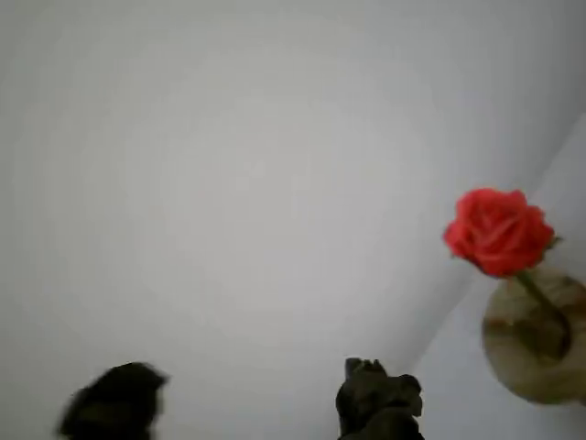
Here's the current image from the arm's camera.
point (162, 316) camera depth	41cm
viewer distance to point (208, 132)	36cm
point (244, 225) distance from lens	39cm
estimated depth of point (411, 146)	39cm
